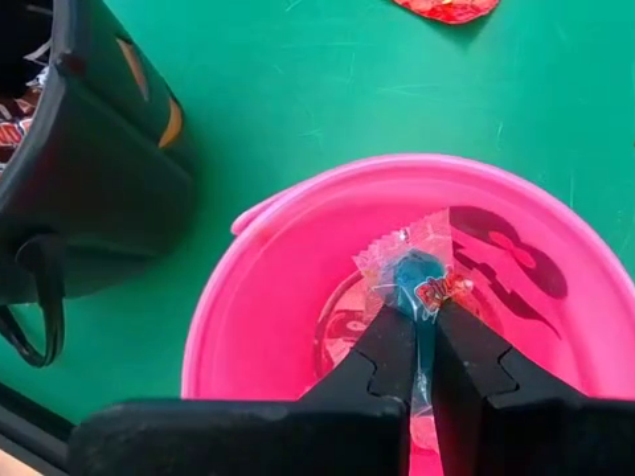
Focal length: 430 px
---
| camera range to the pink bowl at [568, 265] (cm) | 13.7 |
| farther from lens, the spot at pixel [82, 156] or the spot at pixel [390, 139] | spot at pixel [390, 139] |
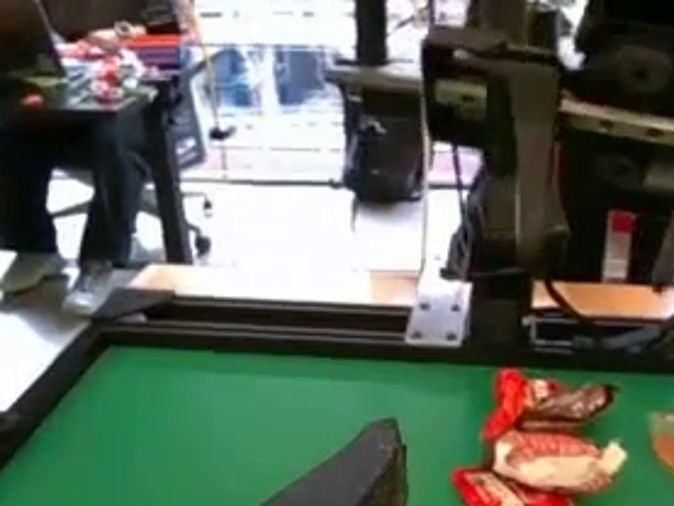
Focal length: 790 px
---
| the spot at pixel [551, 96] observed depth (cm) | 31.0 |
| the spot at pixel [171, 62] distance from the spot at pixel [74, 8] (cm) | 37.9 |
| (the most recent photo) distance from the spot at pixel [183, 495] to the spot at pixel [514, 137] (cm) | 36.9 |
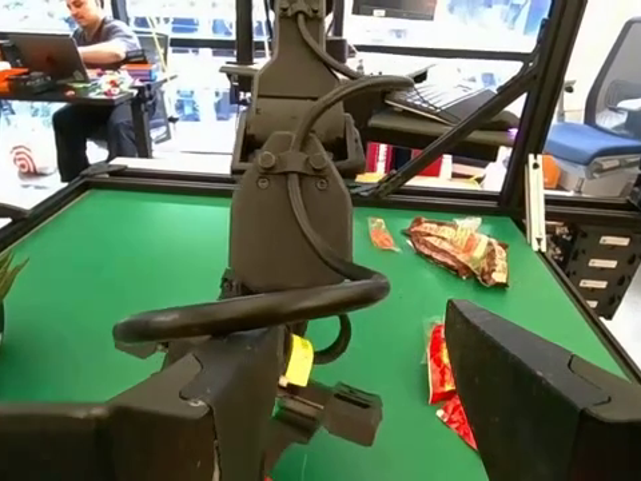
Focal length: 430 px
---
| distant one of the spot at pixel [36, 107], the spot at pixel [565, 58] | spot at pixel [36, 107] |
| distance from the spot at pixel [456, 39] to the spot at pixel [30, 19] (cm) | 299.5 |
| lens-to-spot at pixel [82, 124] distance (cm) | 233.5 |
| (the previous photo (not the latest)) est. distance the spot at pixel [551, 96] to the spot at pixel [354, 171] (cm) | 288.7 |
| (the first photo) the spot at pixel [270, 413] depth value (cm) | 3.6 |
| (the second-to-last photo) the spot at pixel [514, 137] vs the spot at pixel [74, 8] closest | spot at pixel [514, 137] |
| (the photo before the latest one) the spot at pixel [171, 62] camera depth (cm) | 221.6 |
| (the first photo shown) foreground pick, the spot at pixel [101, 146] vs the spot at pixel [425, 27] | spot at pixel [101, 146] |
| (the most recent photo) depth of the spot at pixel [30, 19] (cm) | 291.1 |
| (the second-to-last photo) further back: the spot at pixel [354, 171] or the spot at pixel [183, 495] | spot at pixel [354, 171] |
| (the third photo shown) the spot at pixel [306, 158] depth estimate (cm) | 21.5 |
